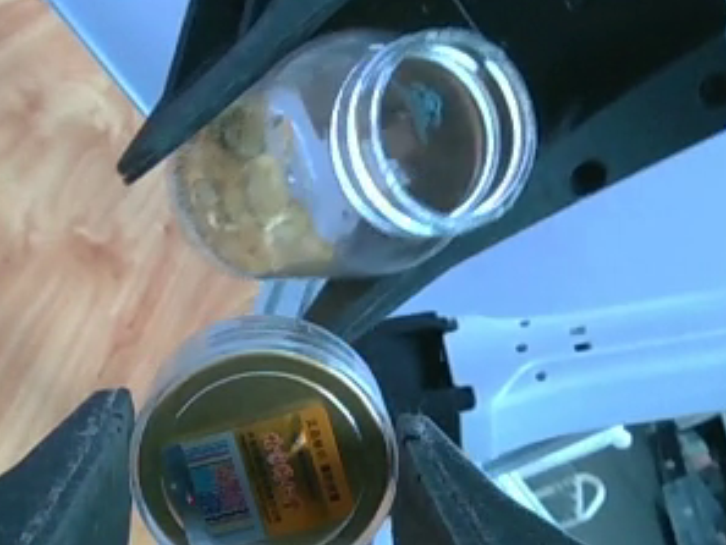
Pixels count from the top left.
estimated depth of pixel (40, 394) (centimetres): 45
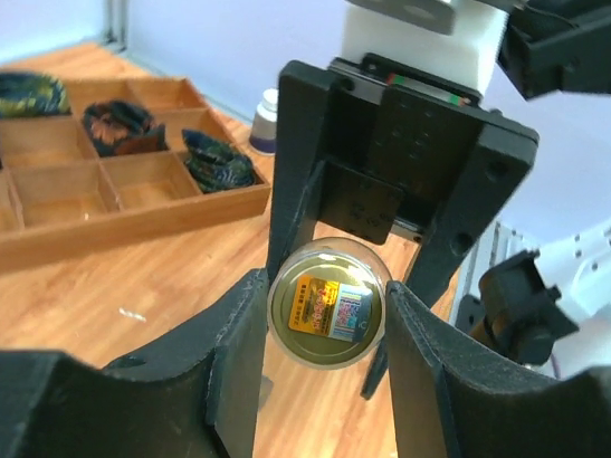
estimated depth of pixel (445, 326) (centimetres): 10
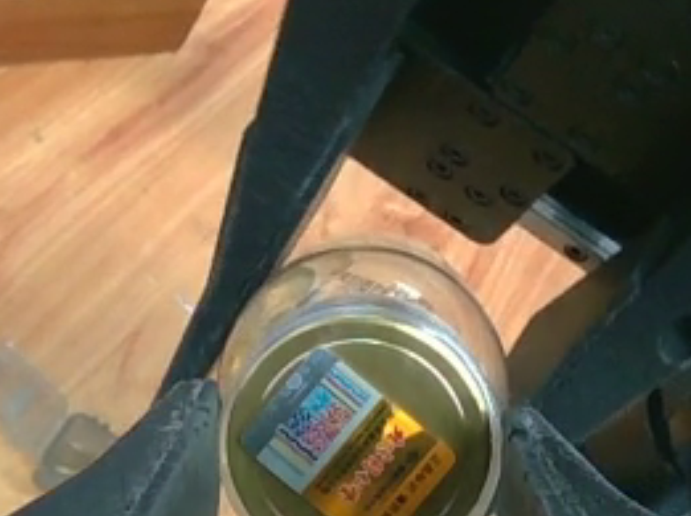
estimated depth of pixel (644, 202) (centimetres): 19
